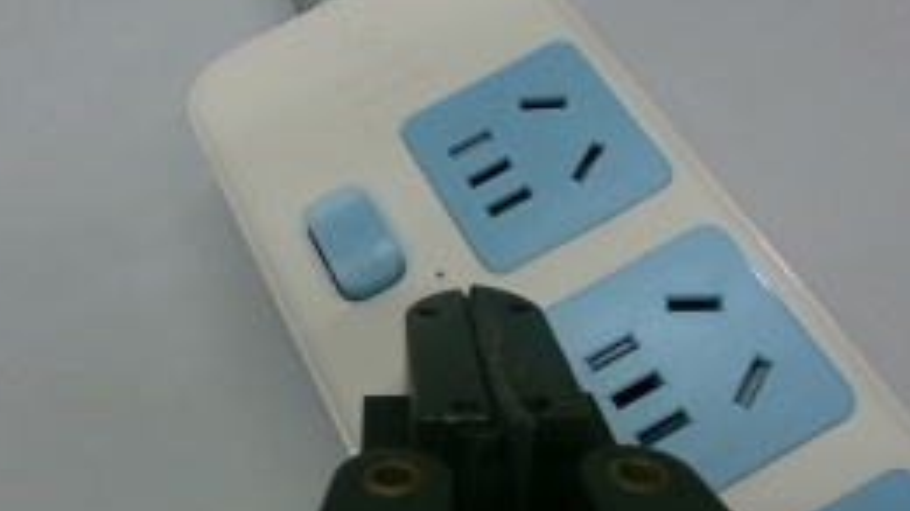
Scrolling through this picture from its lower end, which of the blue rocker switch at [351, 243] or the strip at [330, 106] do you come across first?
The blue rocker switch.
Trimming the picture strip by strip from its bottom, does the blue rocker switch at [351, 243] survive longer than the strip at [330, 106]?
No.
